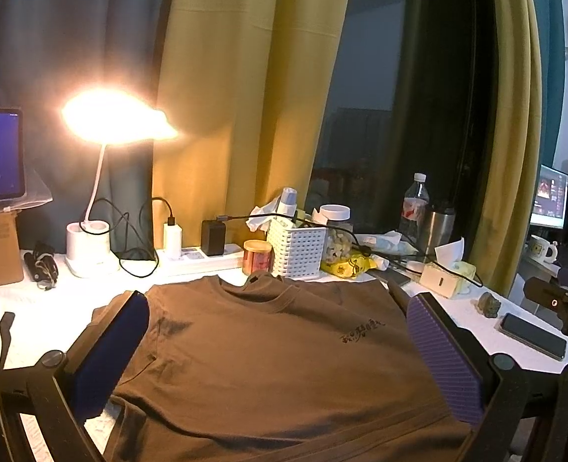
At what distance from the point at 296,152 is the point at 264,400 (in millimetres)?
452

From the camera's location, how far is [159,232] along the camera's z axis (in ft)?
1.90

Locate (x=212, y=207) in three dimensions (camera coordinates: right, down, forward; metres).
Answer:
(-0.145, -0.046, 0.604)

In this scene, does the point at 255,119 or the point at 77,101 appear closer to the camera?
the point at 77,101

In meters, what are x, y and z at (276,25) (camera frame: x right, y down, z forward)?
(-0.014, -0.422, 0.529)

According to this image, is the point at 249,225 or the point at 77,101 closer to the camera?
the point at 77,101

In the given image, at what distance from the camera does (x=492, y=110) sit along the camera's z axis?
0.80 meters

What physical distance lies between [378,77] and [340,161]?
1.233 feet

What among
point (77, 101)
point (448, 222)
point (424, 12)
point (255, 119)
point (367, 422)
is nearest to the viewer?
point (367, 422)

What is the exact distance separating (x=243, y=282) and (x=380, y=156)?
2.670ft

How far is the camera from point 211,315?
450mm

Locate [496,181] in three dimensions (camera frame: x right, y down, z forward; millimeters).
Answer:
(639, -134, 750)

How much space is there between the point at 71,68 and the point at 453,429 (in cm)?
75.4

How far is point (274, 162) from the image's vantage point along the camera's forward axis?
24.07 inches

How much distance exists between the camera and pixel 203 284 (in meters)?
0.52

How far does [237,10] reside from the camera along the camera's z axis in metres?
0.42

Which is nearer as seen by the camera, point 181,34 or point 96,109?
point 96,109

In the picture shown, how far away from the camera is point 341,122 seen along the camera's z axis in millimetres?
959

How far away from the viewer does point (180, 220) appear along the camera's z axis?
0.59m

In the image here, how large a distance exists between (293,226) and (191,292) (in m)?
0.22

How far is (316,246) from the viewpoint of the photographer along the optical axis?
1.990ft

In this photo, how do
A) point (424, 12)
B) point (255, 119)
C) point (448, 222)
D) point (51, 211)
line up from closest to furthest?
point (51, 211) < point (255, 119) < point (448, 222) < point (424, 12)
